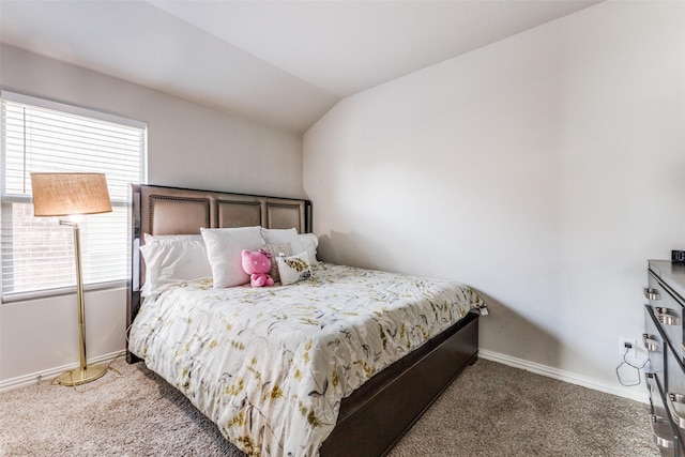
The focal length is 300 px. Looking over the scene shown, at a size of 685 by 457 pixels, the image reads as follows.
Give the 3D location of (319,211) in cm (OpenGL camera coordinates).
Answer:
(-30, 22, -383)

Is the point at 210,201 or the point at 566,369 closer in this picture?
the point at 566,369

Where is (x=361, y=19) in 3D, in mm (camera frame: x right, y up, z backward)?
(140, 1560, -2230)

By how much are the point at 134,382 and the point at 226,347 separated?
1170 millimetres

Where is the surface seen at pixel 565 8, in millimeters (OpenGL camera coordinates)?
(1548, 1530, -2070)

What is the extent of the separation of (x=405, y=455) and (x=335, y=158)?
9.68 ft

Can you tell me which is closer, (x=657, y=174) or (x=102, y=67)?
(x=657, y=174)

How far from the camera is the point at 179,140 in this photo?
9.28ft

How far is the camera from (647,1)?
1.88 m

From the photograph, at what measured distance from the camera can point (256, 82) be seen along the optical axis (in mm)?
2926

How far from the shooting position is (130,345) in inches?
90.4

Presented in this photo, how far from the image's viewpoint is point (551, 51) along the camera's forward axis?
221 cm

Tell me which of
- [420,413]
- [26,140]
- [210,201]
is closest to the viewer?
[420,413]

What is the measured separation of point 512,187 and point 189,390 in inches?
103

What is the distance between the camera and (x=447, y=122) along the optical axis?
2717 mm

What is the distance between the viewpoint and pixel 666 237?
6.07 ft

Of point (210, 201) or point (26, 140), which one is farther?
point (210, 201)

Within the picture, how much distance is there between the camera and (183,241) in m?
2.48

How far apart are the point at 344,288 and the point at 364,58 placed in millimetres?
2076

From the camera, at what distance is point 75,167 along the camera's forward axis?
231cm

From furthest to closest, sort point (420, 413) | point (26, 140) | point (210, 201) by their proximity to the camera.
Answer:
point (210, 201) > point (26, 140) > point (420, 413)

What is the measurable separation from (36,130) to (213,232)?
55.0 inches

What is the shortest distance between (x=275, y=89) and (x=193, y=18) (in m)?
1.00
